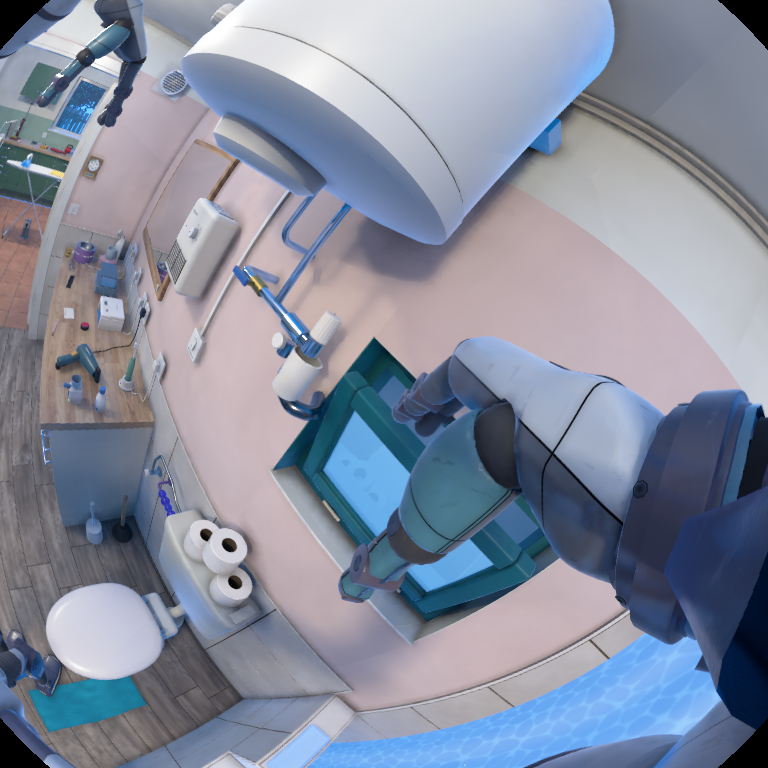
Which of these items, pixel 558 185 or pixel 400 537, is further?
pixel 558 185

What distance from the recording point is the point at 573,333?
0.41 meters

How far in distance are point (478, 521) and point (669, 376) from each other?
0.47 m

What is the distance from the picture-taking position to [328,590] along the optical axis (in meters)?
0.60

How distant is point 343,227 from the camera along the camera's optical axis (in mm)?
618

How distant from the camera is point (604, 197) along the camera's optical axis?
371mm

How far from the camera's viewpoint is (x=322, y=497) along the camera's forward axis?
2.303 ft

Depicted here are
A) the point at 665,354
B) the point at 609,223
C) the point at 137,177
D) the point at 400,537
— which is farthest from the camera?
the point at 137,177

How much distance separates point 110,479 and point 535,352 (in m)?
1.70

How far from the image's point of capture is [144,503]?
3.775ft

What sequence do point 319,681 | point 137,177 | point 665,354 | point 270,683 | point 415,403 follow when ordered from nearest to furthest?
point 415,403
point 665,354
point 319,681
point 270,683
point 137,177

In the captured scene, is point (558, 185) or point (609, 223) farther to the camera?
point (558, 185)

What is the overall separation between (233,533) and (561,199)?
3.479ft

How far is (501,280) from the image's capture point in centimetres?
46.4

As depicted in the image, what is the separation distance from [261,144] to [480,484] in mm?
366

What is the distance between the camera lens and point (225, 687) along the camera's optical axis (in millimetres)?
843

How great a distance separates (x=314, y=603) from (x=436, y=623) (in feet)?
1.01

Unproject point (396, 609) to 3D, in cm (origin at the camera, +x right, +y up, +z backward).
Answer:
(2.8, -50.5, -55.8)

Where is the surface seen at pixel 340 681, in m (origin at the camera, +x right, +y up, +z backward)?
(-0.124, -0.846, -0.573)

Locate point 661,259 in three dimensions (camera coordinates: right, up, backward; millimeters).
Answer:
(459, 206, -329)

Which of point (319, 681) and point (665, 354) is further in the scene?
point (319, 681)

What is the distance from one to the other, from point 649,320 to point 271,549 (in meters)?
0.95

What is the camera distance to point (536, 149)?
0.42 m
